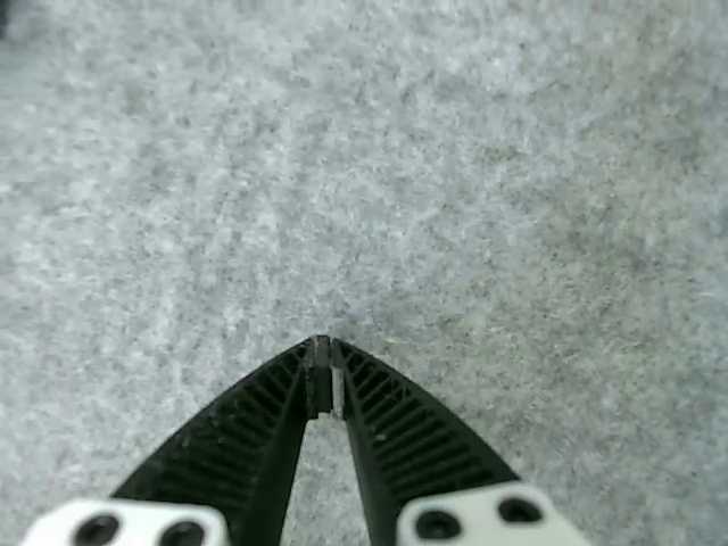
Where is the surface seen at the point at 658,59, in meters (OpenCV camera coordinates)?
(0.074, -0.050, 0.125)

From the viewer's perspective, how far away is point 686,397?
0.134 m

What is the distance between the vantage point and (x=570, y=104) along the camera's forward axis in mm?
127

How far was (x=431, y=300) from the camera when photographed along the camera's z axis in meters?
0.131

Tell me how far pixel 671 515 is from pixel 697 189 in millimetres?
85

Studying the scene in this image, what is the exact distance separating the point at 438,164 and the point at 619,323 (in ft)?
0.201

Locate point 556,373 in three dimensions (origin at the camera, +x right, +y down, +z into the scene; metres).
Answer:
(0.053, 0.027, 0.133)

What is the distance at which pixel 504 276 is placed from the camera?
130mm

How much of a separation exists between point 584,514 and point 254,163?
0.409 ft

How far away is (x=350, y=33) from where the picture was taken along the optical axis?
12.4 centimetres

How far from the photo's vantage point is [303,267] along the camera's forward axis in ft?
0.425

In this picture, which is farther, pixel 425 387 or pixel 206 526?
pixel 425 387

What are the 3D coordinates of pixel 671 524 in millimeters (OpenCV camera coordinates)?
(85, 68, 137)

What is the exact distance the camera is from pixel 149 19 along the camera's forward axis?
0.123m

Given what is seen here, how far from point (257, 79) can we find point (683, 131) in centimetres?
10.5

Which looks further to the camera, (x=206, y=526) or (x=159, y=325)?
(x=159, y=325)

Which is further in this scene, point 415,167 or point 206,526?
point 415,167

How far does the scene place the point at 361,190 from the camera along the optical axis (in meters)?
0.128

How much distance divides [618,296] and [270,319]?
8.8cm

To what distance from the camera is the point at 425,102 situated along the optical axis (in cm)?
12.6

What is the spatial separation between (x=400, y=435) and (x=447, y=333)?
4.5cm
